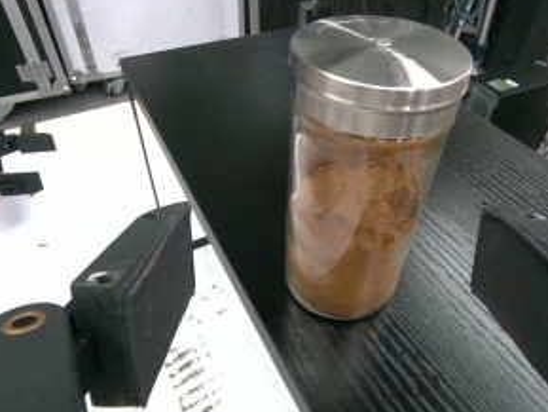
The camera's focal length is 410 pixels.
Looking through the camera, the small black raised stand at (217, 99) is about 28.5 cm away.
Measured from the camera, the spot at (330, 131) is 10.6 cm away.
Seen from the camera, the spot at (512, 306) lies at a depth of 8.4 cm.
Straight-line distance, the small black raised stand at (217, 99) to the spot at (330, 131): 19.4 cm.
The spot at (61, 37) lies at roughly 174.6 cm from the camera.
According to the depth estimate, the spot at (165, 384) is 36.0 cm from the camera.
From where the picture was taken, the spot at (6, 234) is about 48.9 cm away.
